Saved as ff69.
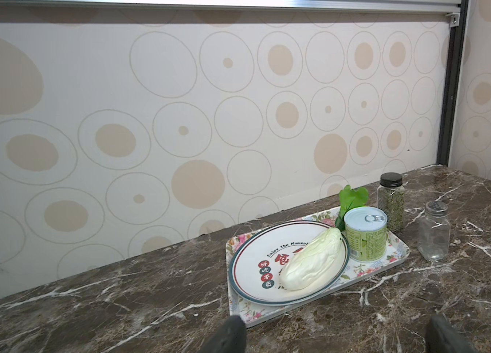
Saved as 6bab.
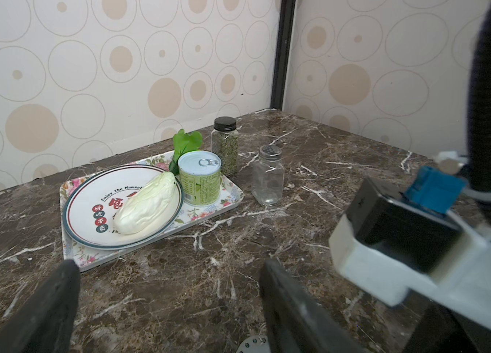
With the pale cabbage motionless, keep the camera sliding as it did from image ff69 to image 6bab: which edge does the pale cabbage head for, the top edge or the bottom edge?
The top edge.

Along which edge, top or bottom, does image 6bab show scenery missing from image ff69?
Bottom.

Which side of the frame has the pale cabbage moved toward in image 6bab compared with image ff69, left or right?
Left.

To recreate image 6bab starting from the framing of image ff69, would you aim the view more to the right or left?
Right.

